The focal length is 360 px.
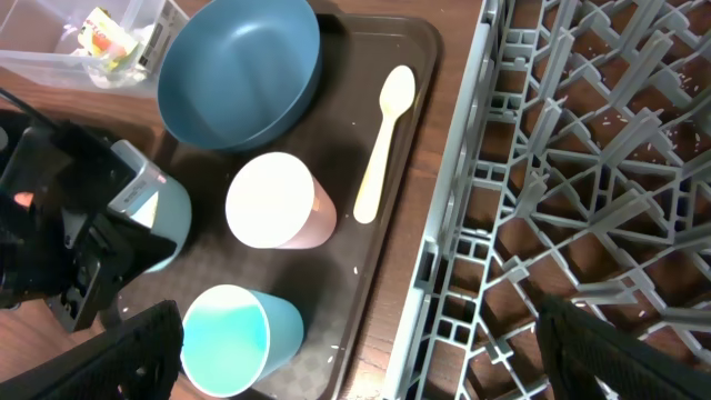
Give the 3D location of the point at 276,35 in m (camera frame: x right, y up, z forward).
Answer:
(-0.091, 0.195, 0.428)

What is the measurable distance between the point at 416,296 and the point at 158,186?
0.225 metres

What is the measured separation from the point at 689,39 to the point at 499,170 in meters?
0.181

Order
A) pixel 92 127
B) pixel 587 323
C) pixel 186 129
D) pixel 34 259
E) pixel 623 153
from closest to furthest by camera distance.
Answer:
1. pixel 587 323
2. pixel 34 259
3. pixel 623 153
4. pixel 186 129
5. pixel 92 127

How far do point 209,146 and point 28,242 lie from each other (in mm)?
190

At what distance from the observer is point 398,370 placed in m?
0.213

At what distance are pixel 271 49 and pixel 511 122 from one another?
28.3cm

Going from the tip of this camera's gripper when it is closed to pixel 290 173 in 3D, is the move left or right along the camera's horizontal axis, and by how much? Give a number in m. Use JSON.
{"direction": "left", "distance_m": 0.049}

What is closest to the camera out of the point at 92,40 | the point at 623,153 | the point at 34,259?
the point at 34,259

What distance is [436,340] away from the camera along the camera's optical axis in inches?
11.71

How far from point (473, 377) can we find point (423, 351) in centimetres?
4.3

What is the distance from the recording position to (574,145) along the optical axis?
29.8 cm

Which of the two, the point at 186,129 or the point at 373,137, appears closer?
the point at 373,137

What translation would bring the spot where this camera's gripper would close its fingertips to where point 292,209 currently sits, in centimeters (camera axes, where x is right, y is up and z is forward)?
(-4.6, 2.7, 18.5)

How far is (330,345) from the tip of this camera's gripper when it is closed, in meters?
0.247

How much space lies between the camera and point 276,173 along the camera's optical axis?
11.52 inches

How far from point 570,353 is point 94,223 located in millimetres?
294

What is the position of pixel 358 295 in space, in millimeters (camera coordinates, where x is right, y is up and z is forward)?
(6, -86, 325)

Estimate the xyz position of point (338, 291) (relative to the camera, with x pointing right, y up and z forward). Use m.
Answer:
(-0.013, -0.085, 0.333)

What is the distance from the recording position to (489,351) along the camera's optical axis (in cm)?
27.9

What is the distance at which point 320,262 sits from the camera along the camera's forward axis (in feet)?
1.133

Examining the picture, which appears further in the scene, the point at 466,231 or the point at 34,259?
the point at 466,231

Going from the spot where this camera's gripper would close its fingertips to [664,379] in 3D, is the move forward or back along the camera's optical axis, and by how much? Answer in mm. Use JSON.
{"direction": "back", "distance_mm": 36}

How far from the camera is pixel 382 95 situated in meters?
0.363

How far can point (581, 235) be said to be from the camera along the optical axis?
0.276 metres

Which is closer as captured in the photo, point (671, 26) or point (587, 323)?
point (587, 323)

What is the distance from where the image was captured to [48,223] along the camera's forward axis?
247 millimetres
